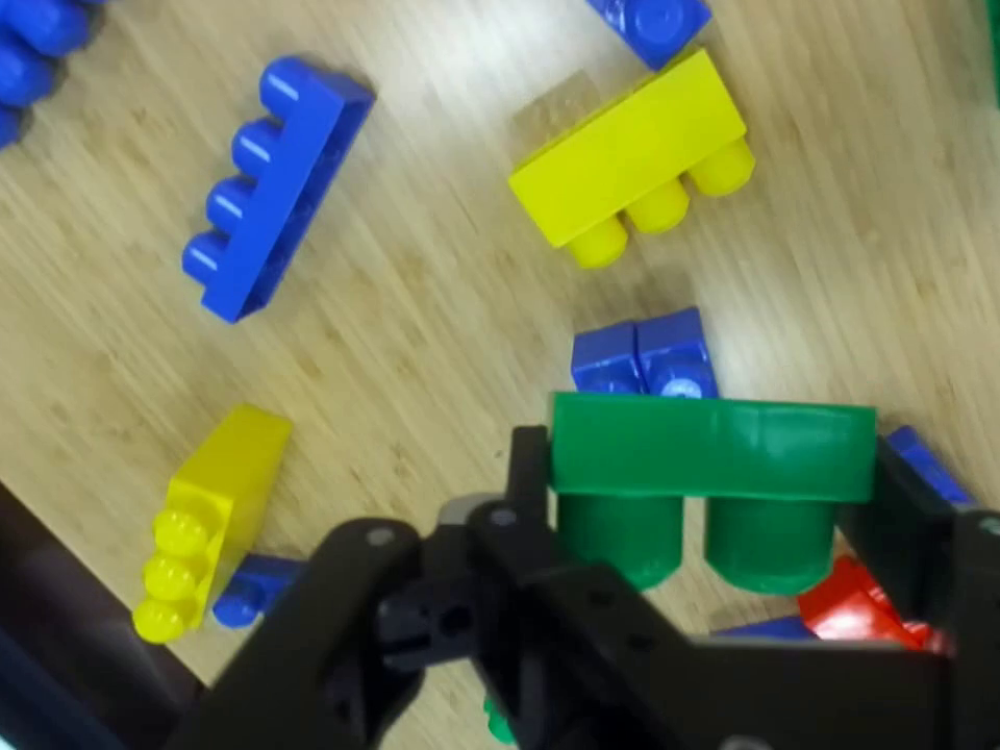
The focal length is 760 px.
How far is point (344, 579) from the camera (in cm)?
10.3
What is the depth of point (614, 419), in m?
0.142
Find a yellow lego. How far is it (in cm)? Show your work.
Position in the image: (671, 131)
Edges: (541, 227), (736, 108)
Span in pixels = √((736 - 541)² + (227 - 108)²) = 228 px
Actual span ≈ 9.4 cm
Depth = focal length × actual span / span in pixels = 760 × 9.4 / 228 = 31.3 cm
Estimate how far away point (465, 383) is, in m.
0.414
